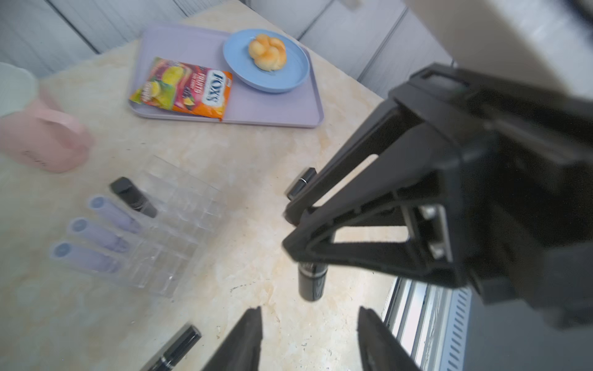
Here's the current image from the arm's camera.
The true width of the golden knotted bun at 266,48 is 3 inches.
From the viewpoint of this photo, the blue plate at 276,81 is 18 inches away.
